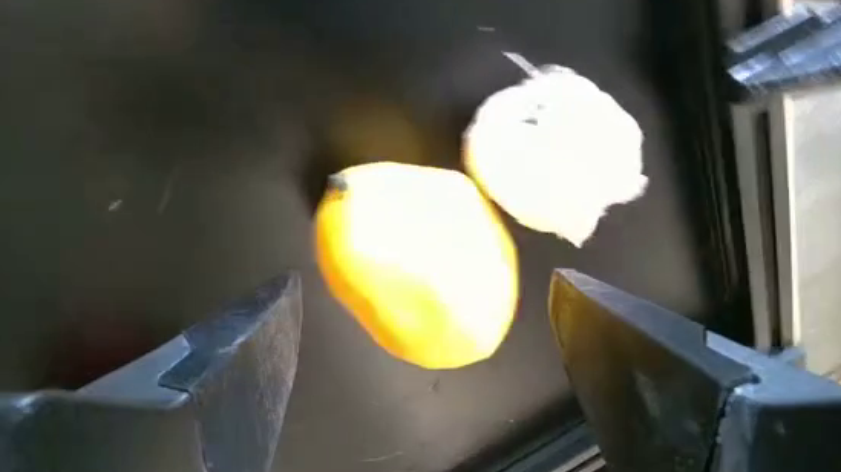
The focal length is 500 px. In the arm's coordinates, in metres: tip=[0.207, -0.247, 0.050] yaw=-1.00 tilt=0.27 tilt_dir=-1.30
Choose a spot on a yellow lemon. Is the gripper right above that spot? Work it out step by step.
Yellow lemon: at (417, 256)
Going straight down, the gripper lands at: (400, 234)
Offset right in the picture: about 0.004 m
Offset up in the picture: about -0.006 m
Picture right, in the arm's axes = (cos(yaw), sin(yaw)) = (cos(-1.00), sin(-1.00)) = (0.540, -0.841)
Picture up, in the arm's axes = (-sin(yaw), cos(yaw)) = (0.841, 0.540)
Move = offset right * picture right + offset up * picture up = 0.004 * (0.540, -0.841) + (-0.006) * (0.841, 0.540) = (-0.003, -0.007) m
New position = tip + move = (0.207, -0.247) + (-0.003, -0.007) = (0.204, -0.254) m
Length of the move = sqrt((-0.003)^2 + (-0.007)^2) = 0.008 m
Lined up (within 0.02 m)? 0.008 < 0.02, so yes
